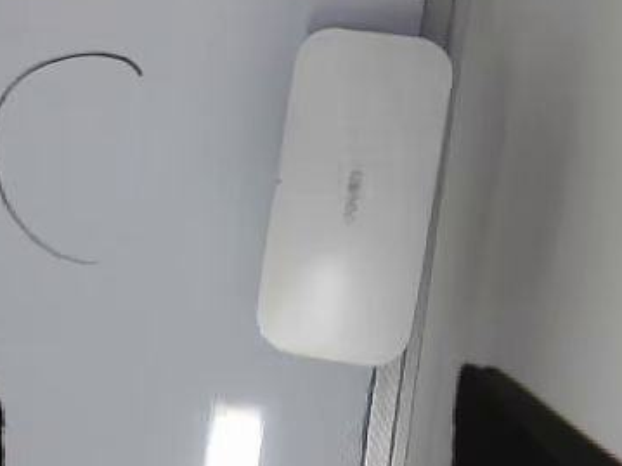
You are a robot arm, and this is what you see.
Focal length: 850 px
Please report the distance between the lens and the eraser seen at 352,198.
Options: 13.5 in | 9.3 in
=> 13.5 in
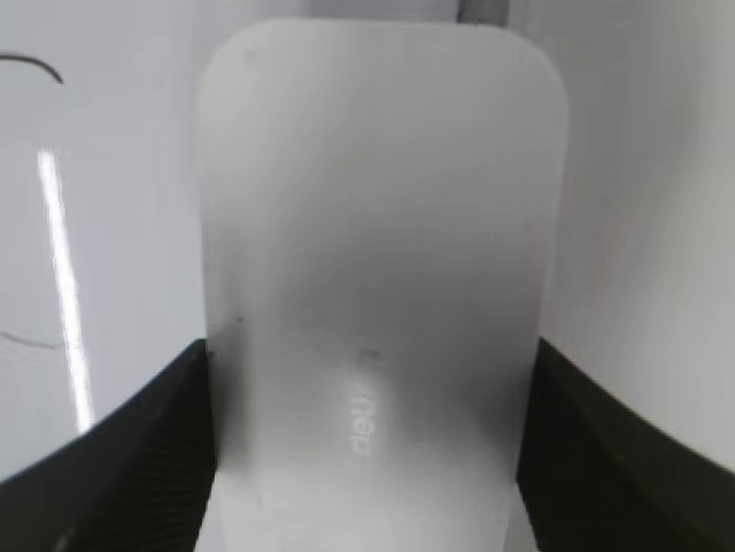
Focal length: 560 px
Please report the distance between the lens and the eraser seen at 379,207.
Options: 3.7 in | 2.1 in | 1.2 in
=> 3.7 in
